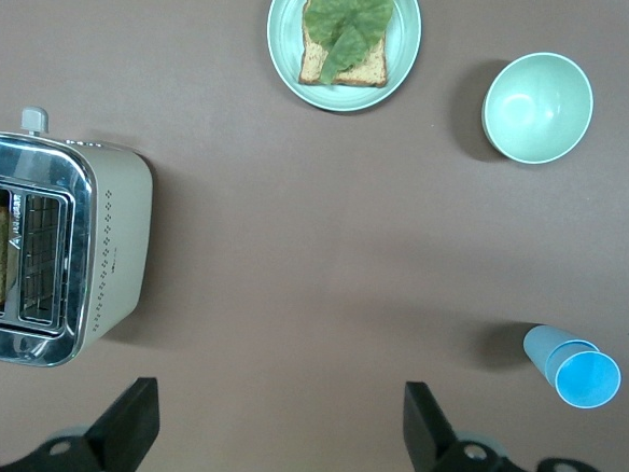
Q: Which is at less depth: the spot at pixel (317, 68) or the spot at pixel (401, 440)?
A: the spot at pixel (317, 68)
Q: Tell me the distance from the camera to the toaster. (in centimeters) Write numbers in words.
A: forty-six centimetres
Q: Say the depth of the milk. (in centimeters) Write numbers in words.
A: can't see any milk
